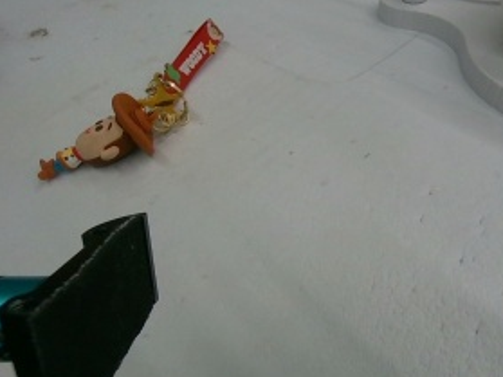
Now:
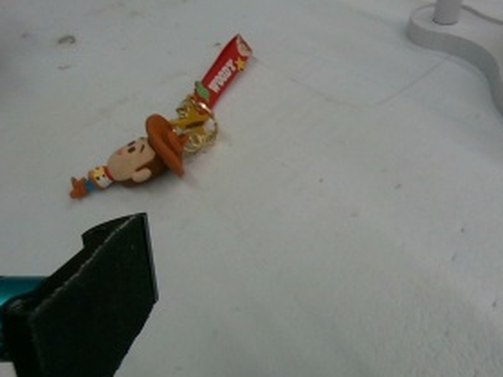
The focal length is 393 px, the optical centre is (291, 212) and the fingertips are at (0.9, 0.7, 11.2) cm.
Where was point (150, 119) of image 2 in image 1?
[117, 98]
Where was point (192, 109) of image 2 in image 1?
[160, 87]
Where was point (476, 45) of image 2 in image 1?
[445, 22]
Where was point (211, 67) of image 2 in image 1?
[182, 51]
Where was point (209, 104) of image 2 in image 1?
[180, 86]
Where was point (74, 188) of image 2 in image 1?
[43, 170]
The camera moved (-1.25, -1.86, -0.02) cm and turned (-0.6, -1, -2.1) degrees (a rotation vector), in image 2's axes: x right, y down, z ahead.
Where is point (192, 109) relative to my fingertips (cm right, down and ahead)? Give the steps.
Match in image 1: (160, 87)
Lens distortion: small
With the camera's turn undone = (160, 87) rotated by (0.6, 1, 2.1) degrees = (172, 79)
Disparity in y = 79 - 109 = -30 px
Pixels from centre = 79 - 212 = -133 px
Depth = (focal length * move down - pixels from centre * move ahead) / disparity = (393 * (-1.86) - (-133) * (-0.02)) / (-30) = (-730.98 - 2.66) / (-30) = -733.64 / (-30) = 24.5 cm
Right of the camera = (x - centre x) * depth / focal length = (192 - 291) * 24.5 / 393 = -6.2 cm
Down from the camera = (y - centre y) * depth / focal length = (109 - 212) * 24.5 / 393 = -6.4 cm
From the fingertips = (right, down, depth) - fingertips = (-6.2, -6.4, 24.5) - (0.9, 0.7, 11.2) = (-7.1, -7.1, 13.3) cm
Between the fingers? no
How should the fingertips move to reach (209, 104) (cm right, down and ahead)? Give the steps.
Match in image 1: (180, 86)
Lens distortion: small
With the camera's turn undone = (180, 86) rotated by (0.6, 1, 2.1) degrees = (192, 78)
Disparity in y = 78 - 104 = -26 px
Pixels from centre = 78 - 212 = -134 px
Depth = (focal length * move down - pixels from centre * move ahead) / disparity = (393 * (-1.86) - (-134) * (-0.02)) / (-26) = (-730.98 - 2.68) / (-26) = -733.66 / (-26) = 28.2 cm
Right of the camera = (x - centre x) * depth / focal length = (209 - 291) * 28.2 / 393 = -5.9 cm
Down from the camera = (y - centre y) * depth / focal length = (104 - 212) * 28.2 / 393 = -7.7 cm
From the fingertips = (right, down, depth) - fingertips = (-5.9, -7.7, 28.2) - (0.9, 0.7, 11.2) = (-6.8, -8.4, 17.0) cm
Between the fingers? no
